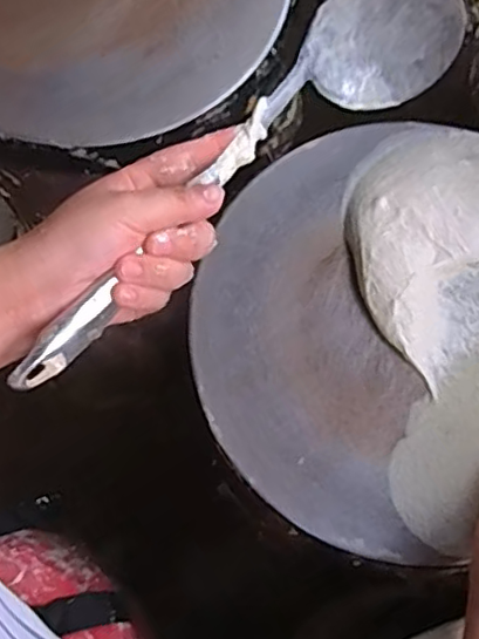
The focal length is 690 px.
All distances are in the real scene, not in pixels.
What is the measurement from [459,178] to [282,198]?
14.7 cm

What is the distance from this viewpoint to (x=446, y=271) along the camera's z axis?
1.848ft

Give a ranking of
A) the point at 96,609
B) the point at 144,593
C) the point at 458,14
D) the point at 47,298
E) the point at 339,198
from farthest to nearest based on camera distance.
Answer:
the point at 144,593 → the point at 339,198 → the point at 96,609 → the point at 458,14 → the point at 47,298

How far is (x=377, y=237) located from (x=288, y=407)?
0.155 meters

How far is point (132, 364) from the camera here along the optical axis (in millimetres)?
1462

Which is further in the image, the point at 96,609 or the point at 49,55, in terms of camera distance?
the point at 49,55

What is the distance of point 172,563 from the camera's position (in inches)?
53.34

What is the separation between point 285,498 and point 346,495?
0.154 feet

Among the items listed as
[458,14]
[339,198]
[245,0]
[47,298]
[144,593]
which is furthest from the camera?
[144,593]

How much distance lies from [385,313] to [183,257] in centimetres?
22.6

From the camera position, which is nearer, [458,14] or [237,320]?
[458,14]

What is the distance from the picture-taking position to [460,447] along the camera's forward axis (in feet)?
1.726

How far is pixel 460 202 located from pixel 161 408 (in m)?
0.978

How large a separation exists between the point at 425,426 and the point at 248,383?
0.142m

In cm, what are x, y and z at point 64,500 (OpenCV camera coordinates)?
(-36.8, 38.4, 141.2)

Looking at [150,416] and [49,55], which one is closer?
[49,55]

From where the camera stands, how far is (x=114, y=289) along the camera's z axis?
0.360m

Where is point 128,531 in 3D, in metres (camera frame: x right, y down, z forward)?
(-0.233, 0.448, 1.397)

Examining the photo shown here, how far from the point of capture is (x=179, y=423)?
144.0 cm

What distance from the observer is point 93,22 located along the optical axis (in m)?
0.652

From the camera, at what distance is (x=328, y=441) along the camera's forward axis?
525 millimetres

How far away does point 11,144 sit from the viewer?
622 mm

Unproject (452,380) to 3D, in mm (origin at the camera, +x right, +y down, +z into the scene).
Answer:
(169, 50, 540)
